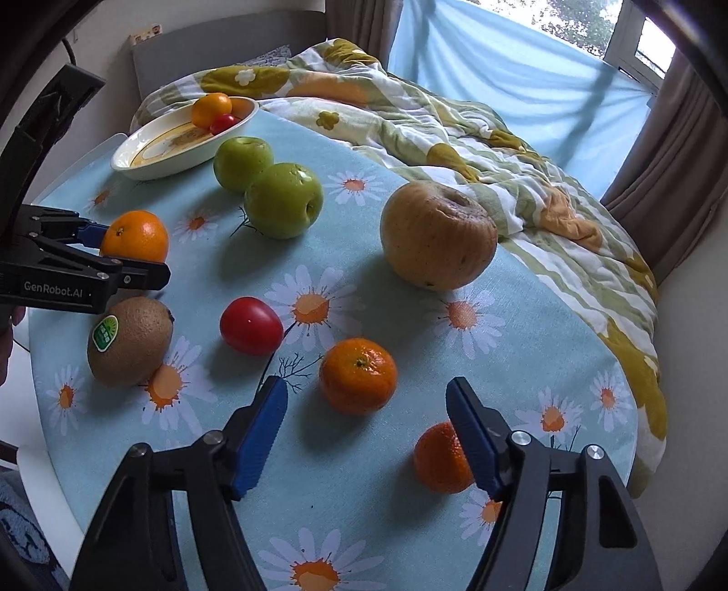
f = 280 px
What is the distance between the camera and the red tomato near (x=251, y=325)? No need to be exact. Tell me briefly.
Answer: 13 centimeters.
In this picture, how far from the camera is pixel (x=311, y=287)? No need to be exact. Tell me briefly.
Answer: Somewhere near 17 centimeters.
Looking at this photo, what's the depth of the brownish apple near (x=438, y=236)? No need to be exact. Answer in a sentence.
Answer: The brownish apple near (x=438, y=236) sits about 14 centimeters away.
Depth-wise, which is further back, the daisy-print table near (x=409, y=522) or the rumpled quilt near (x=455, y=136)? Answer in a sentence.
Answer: The rumpled quilt, it's more distant.
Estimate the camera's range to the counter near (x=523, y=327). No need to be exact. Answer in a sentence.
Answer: It's about 18 centimeters away.
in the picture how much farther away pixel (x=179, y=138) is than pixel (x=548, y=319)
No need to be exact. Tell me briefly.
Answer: Roughly 7 centimeters farther from the camera.
